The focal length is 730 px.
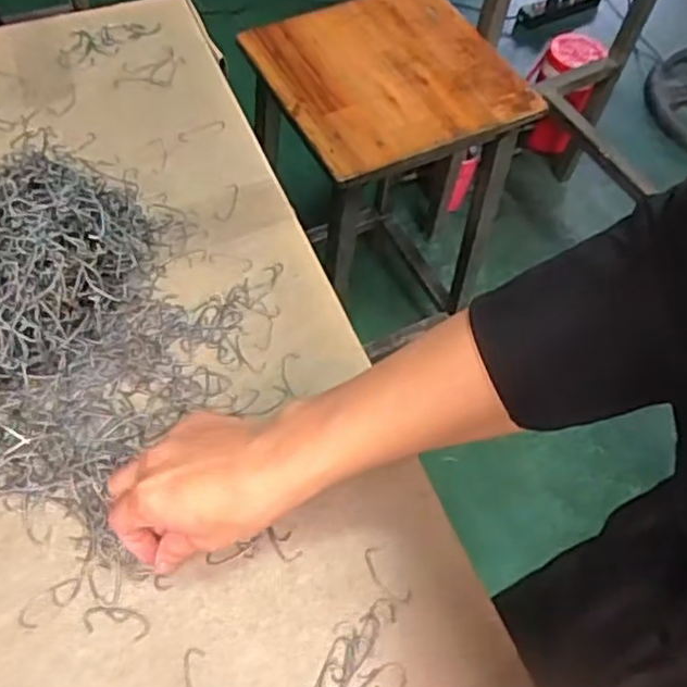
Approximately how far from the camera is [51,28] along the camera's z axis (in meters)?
0.672

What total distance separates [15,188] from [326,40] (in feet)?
2.023

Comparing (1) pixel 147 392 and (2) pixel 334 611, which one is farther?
(1) pixel 147 392

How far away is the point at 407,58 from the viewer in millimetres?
964

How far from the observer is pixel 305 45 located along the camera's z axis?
3.125ft

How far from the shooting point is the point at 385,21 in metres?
1.002

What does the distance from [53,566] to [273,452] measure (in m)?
0.167

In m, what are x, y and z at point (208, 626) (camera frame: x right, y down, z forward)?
(-0.078, 0.161, 0.422)

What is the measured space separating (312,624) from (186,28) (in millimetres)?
550

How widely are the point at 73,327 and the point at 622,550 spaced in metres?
0.366

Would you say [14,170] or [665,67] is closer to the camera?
[14,170]

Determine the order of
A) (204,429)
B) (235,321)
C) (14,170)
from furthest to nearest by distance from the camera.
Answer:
(235,321), (14,170), (204,429)

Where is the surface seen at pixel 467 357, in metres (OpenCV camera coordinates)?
(0.059, 0.006, 0.349)

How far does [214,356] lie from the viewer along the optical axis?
20.23 inches

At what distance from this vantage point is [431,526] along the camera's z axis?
46.3 centimetres

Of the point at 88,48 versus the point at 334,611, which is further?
the point at 88,48

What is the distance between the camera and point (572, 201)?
180.1 cm

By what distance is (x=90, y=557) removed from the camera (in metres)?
0.437

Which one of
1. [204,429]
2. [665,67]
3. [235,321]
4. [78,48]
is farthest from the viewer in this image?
[665,67]

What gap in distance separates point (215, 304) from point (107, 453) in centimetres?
13.3

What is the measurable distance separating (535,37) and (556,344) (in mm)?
2163

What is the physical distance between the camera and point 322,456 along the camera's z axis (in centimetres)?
36.3

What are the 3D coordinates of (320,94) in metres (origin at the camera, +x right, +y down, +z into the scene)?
(-0.030, -0.318, 0.906)
